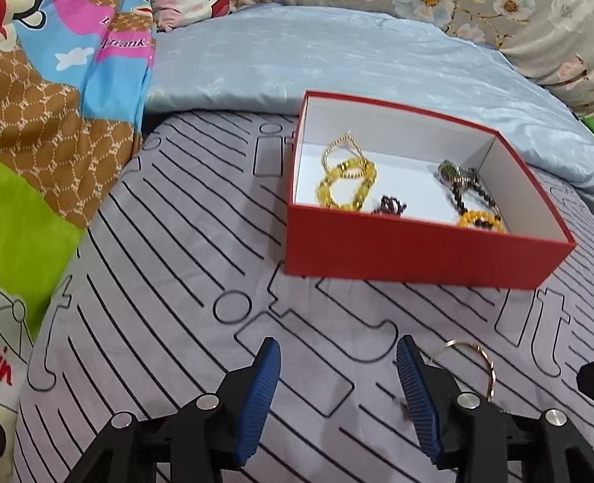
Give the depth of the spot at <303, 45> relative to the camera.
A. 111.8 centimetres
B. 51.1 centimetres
B.
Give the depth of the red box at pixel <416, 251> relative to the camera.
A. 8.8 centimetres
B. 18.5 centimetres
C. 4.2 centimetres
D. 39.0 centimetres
B.
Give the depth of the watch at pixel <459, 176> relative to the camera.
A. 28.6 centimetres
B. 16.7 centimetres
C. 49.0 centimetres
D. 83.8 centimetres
A.
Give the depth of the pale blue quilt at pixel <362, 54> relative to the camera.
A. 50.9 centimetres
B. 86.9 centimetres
A.
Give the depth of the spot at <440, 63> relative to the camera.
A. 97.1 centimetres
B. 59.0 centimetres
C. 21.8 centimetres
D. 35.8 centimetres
B.
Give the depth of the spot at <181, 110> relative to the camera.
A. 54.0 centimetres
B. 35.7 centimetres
B.
